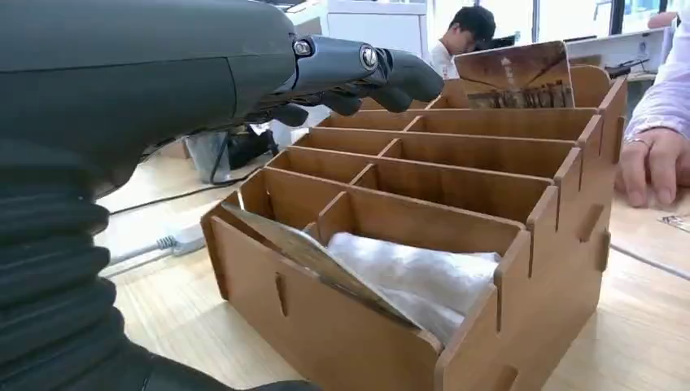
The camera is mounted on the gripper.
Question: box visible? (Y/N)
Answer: Y

